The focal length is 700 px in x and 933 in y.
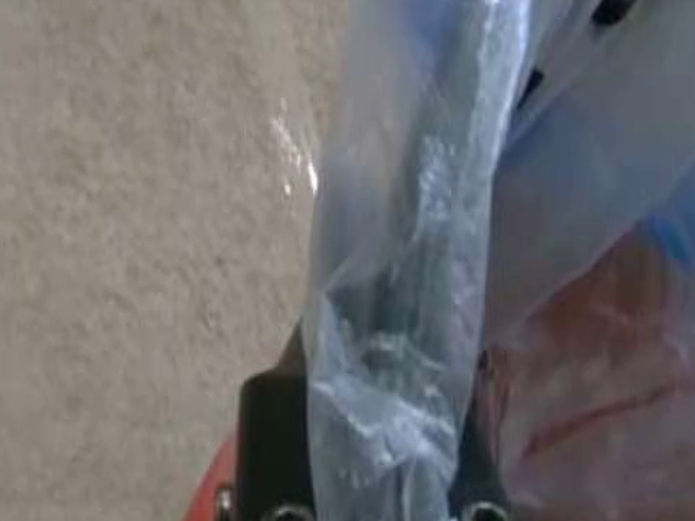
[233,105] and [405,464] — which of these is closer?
[405,464]

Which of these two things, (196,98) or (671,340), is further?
(196,98)

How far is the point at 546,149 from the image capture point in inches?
6.50

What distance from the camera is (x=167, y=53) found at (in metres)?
0.57

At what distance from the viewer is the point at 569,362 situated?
20.2cm

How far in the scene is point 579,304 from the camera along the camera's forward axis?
0.648 ft

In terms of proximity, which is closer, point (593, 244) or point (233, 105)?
point (593, 244)

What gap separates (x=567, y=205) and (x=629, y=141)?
0.02 metres

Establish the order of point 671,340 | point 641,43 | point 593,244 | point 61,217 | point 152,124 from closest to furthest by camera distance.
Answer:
point 641,43 → point 593,244 → point 671,340 → point 61,217 → point 152,124

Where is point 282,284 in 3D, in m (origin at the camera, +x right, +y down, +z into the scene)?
(-0.049, 0.015, 0.525)

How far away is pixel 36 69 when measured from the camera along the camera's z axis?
0.52 m

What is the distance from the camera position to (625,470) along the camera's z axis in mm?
205

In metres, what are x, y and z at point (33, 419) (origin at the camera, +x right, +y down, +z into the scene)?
(-0.192, 0.073, 0.410)

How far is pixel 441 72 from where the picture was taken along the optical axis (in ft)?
0.34

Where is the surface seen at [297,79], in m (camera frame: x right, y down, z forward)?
(-0.043, -0.115, 0.620)

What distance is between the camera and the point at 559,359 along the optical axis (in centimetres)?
20.2

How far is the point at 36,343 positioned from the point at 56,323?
0.66 inches

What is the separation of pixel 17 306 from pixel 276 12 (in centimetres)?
31.6

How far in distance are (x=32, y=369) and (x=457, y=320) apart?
38.8cm

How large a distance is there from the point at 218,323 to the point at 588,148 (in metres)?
0.36

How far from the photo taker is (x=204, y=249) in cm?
51.1

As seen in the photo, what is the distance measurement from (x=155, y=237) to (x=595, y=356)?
0.36m

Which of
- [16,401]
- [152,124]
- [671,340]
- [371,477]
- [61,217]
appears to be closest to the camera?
[371,477]
